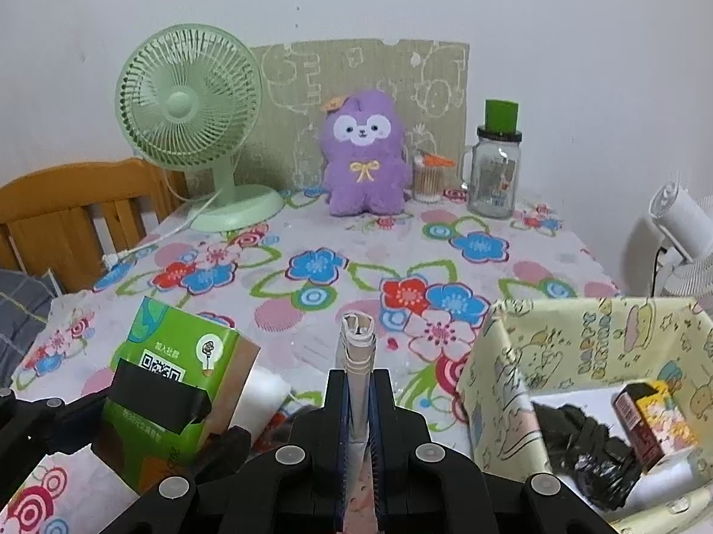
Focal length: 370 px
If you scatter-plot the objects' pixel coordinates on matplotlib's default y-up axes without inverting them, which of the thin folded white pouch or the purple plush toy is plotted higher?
the thin folded white pouch
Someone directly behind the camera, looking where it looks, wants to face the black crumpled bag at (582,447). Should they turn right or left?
right
